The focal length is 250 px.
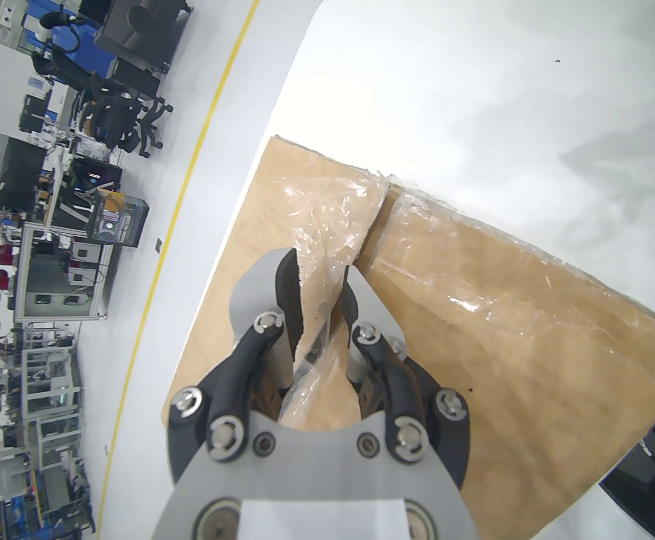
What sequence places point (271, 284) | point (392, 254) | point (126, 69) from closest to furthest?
point (271, 284) → point (392, 254) → point (126, 69)

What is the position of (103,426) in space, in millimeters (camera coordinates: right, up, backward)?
(-2583, -1853, -2710)

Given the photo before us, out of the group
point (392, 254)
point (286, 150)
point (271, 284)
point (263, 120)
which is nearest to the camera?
point (271, 284)

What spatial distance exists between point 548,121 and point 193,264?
189.9 centimetres

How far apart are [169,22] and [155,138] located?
1.219m

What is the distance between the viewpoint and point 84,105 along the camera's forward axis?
6.909 feet

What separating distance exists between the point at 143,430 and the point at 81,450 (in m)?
2.854

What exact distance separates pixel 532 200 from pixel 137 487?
335.0 cm

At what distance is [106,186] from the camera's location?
279.4 cm

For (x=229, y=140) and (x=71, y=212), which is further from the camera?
(x=71, y=212)

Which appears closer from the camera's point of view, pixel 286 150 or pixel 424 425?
pixel 424 425

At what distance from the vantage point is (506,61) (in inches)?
9.11

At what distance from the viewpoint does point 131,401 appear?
2233 mm

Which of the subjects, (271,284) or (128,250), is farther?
(128,250)

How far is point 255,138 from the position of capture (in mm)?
1460

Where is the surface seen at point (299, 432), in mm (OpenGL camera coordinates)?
(-5, -41, -60)

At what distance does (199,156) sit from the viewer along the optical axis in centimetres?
183.0

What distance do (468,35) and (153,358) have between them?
2.546 meters

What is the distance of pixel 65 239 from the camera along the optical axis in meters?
2.497

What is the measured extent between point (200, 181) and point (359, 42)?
1.761 m

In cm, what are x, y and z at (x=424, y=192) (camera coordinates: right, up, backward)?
(12.0, 9.1, -27.3)

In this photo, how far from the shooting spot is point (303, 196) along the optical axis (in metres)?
0.161

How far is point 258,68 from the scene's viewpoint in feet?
4.973
